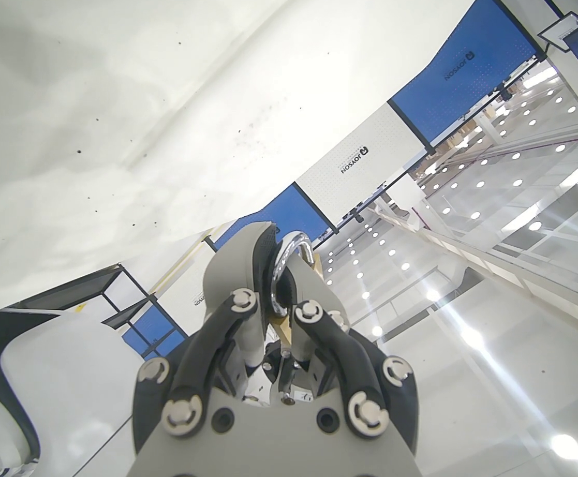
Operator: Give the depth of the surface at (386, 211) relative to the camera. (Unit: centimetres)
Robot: 841.2 centimetres.
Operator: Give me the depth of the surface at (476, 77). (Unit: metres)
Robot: 2.799 metres.
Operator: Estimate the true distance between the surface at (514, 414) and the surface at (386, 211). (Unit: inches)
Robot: 242.9 inches.
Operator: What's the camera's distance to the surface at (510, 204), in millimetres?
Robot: 6501 millimetres.
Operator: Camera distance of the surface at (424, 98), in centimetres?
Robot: 296.7 centimetres.
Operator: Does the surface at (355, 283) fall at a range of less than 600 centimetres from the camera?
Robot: No.
